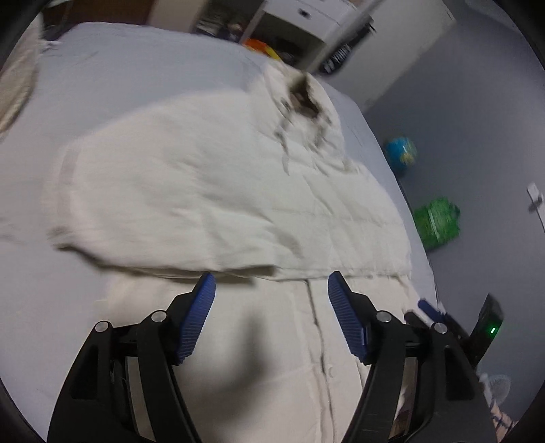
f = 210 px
depth separation the surface at x=408, y=247 to the surface at x=413, y=83: 1077 millimeters.
d(the surface at x=379, y=285, the surface at x=283, y=103): 371 millimeters.
Euclidean distance the surface at x=408, y=247 to the surface at x=300, y=73: 496 millimeters.
estimated depth of the surface at x=379, y=285: 316 millimeters.
